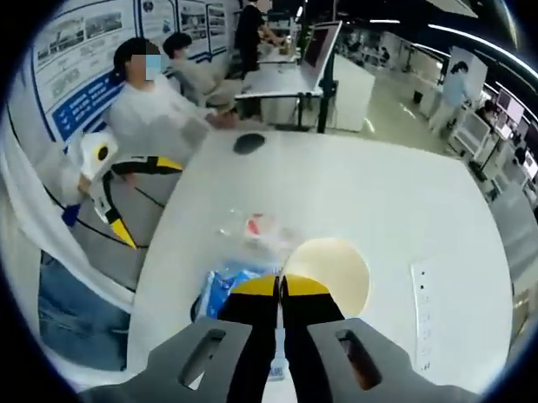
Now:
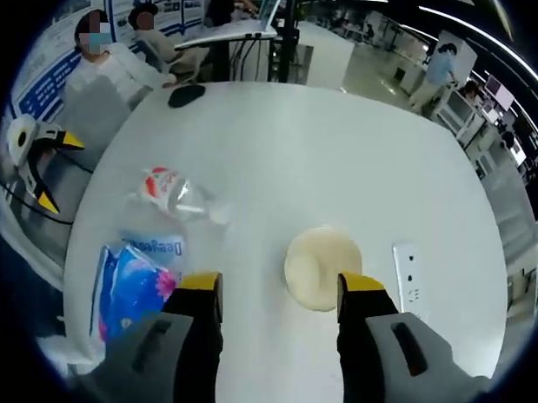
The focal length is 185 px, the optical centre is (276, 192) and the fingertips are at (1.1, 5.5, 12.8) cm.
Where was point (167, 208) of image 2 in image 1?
[266, 242]
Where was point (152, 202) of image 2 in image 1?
[254, 238]
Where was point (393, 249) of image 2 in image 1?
[411, 267]
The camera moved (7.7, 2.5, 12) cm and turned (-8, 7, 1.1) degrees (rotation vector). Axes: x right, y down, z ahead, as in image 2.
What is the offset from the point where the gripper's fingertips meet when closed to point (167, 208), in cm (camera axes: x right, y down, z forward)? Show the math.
In image 1: (266, 242)
Lens distortion: too large to triangulate
Estimated depth ≈ 18.4 cm
Right of the camera ≈ -12.4 cm
Down from the camera ≈ 1.9 cm
Offset = (right, down, depth) - fingertips = (-12.4, 1.9, 18.4) - (1.1, 5.5, 12.8) = (-13.5, -3.6, 5.6) cm
Would the fingertips close on that exact spot? no
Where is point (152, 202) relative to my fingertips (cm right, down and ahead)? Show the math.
In image 1: (254, 238)
Lens distortion: too large to triangulate
Estimated depth ≈ 18.5 cm
Right of the camera ≈ -14.8 cm
Down from the camera ≈ 1.2 cm
Offset = (right, down, depth) - fingertips = (-14.8, 1.2, 18.5) - (1.1, 5.5, 12.8) = (-15.9, -4.3, 5.7) cm
Would the fingertips close on that exact spot? no
